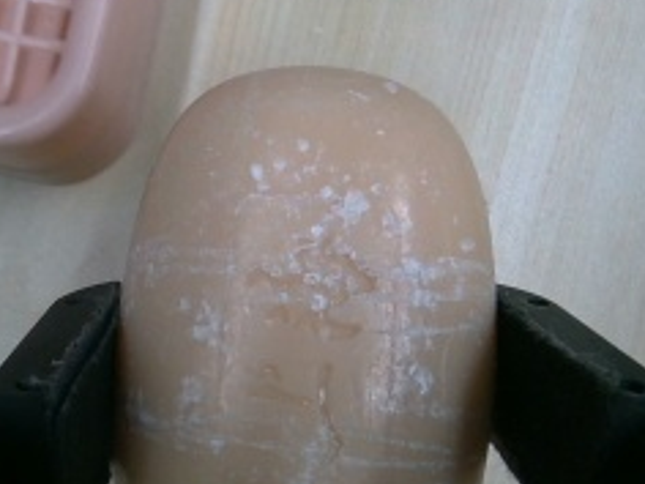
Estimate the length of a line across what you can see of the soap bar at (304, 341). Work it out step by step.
Real size ≈ 5.2 cm
Edge pixels: (121, 341), (493, 341)
Apparent size = 493 - 121 = 372 px
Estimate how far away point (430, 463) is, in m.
0.076
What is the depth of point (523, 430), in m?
0.083
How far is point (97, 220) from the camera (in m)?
0.146
